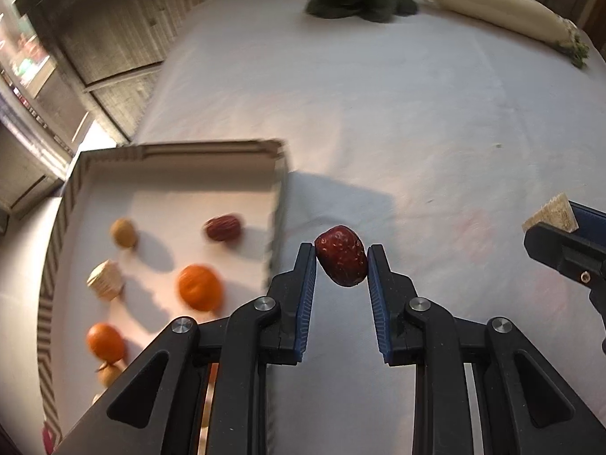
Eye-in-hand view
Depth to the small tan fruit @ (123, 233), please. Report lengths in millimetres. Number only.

162

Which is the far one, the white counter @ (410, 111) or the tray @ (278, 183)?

white counter

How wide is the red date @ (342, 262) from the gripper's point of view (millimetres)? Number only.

20

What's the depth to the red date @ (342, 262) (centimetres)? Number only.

11.3

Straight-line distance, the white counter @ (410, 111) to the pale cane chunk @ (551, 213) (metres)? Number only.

0.162

